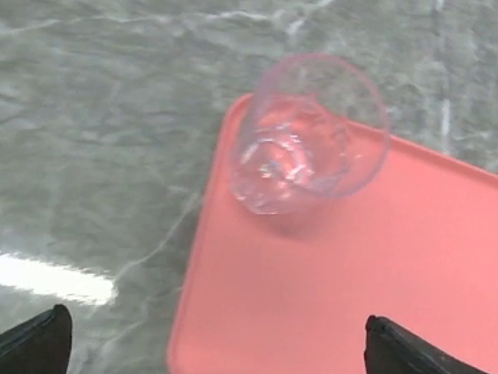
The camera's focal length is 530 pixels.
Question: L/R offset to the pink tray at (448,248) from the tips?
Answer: 16.8 centimetres to the right

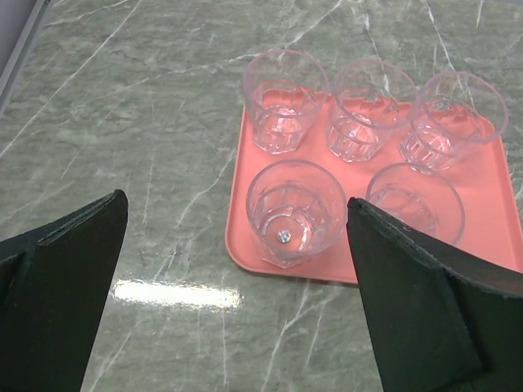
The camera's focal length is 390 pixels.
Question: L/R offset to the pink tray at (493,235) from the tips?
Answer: 26.2 centimetres to the right

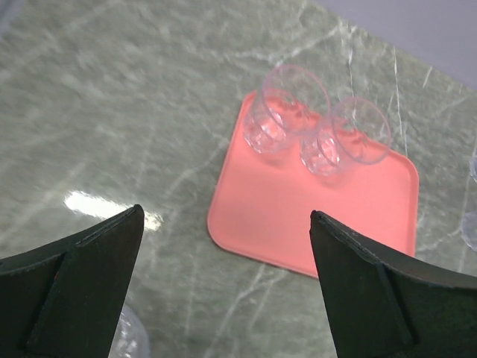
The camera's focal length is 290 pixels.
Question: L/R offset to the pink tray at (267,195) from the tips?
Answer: 4.2 centimetres to the right

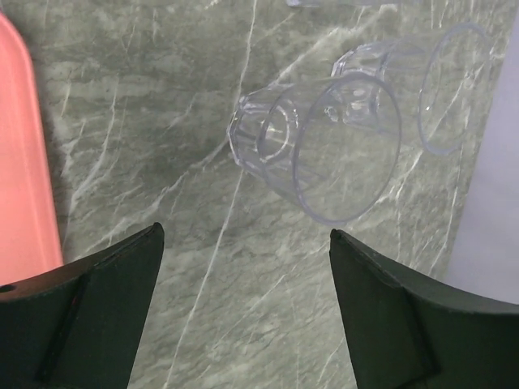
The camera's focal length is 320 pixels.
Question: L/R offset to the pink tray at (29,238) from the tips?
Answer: 12.4 centimetres to the left

